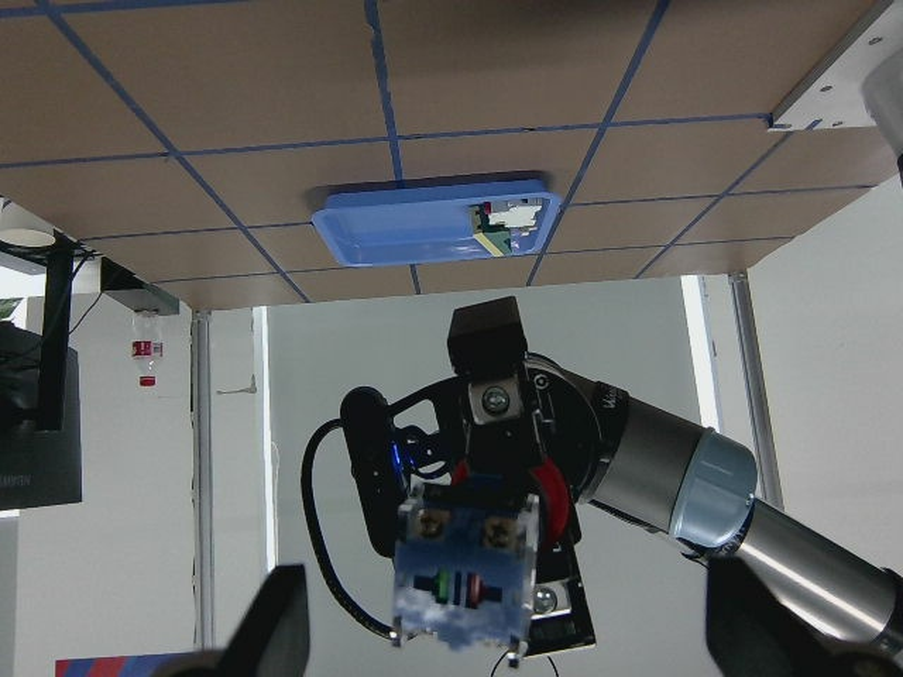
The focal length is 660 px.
Compared with the jaws, the block seen at column 460, row 578 is off to the left.
From the lens, the block seen at column 460, row 578 is about 14.0 cm away.
